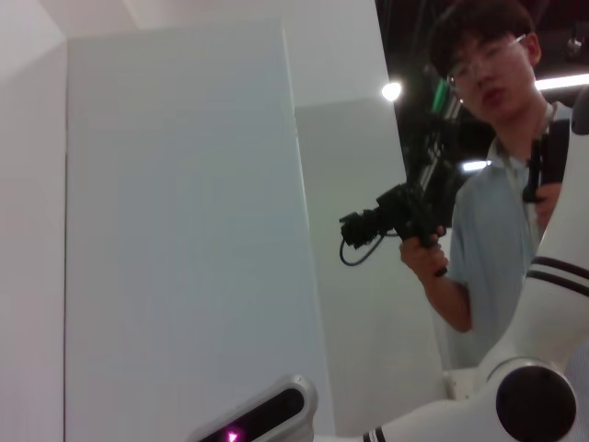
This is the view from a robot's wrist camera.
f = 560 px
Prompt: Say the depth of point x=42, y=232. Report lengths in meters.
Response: 0.848 meters

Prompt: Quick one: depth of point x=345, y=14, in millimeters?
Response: 2325 millimeters

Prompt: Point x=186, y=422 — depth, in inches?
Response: 32.9 inches

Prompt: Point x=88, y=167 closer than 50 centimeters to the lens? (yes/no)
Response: no

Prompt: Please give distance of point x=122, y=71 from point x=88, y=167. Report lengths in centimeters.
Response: 19.1 centimeters

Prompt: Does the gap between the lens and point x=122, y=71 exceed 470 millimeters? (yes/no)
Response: yes

